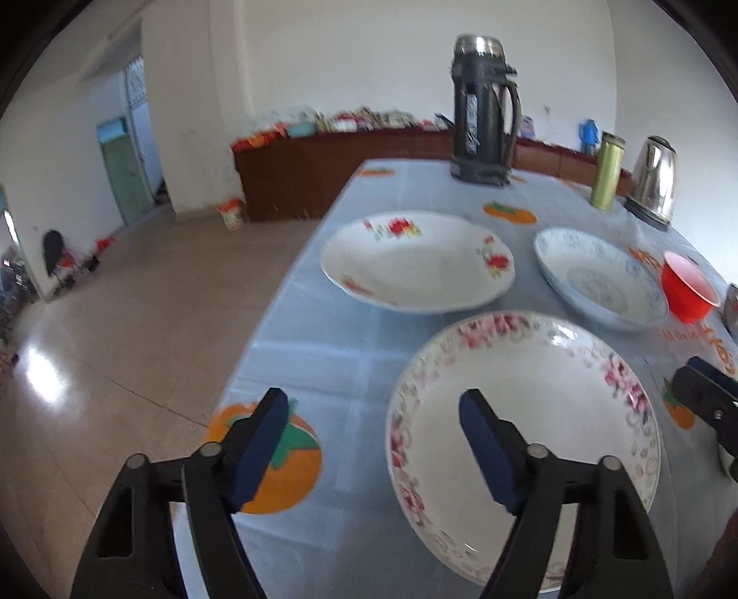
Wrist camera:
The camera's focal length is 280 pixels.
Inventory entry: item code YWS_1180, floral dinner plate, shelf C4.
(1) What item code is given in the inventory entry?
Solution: YWS_1180
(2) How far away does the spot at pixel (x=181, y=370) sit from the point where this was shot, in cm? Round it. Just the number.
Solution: 126
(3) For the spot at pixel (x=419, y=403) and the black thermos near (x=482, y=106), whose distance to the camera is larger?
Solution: black thermos near (x=482, y=106)
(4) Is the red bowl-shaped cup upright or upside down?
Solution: It is upright, with its opening facing up.
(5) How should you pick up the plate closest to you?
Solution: Grip it gently by the rim and keep it level.
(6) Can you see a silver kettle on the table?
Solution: Yes, there is a shiny silver kettle on the right side of the table.
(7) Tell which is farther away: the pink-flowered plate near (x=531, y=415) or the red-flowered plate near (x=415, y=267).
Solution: red-flowered plate
